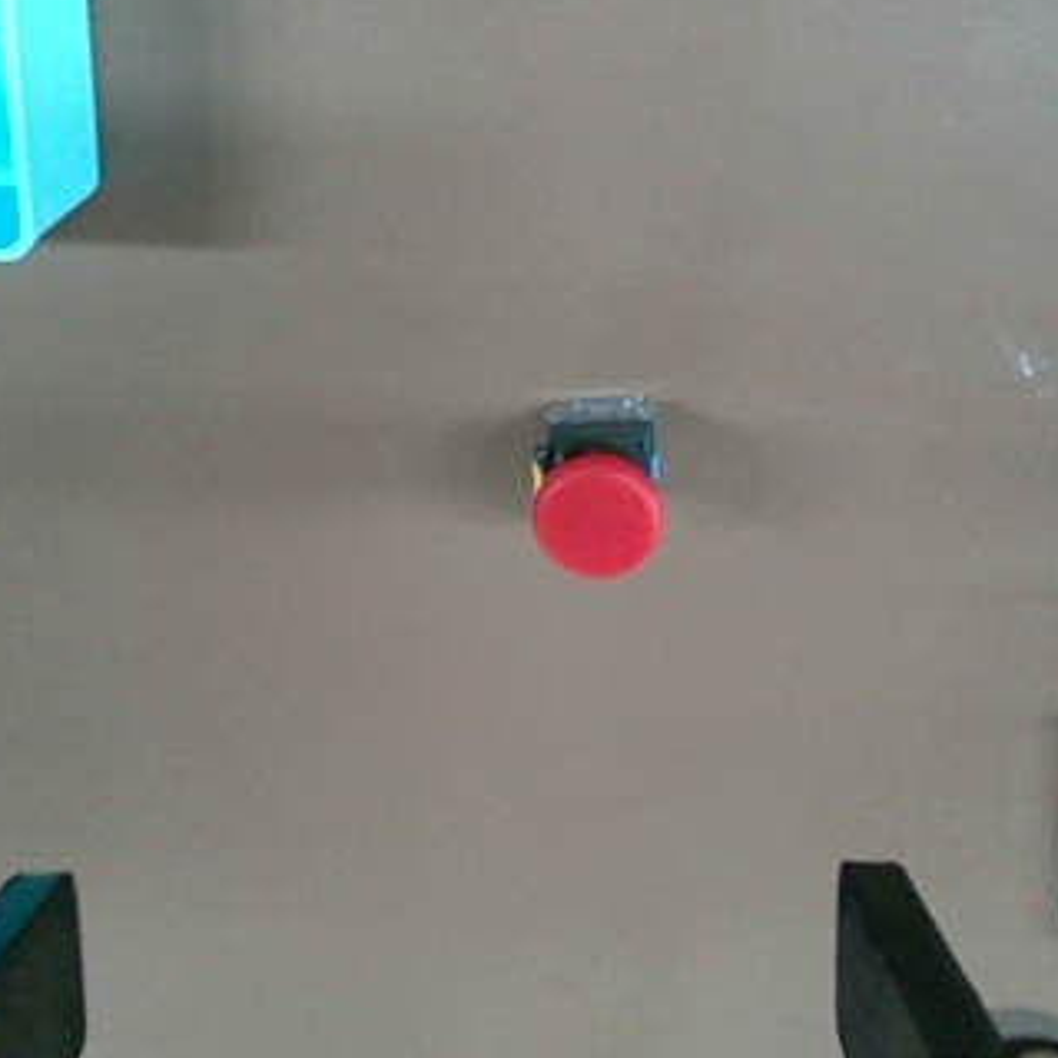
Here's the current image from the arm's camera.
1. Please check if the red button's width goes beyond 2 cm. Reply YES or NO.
YES
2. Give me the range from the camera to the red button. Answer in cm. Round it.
Close to 38 cm.
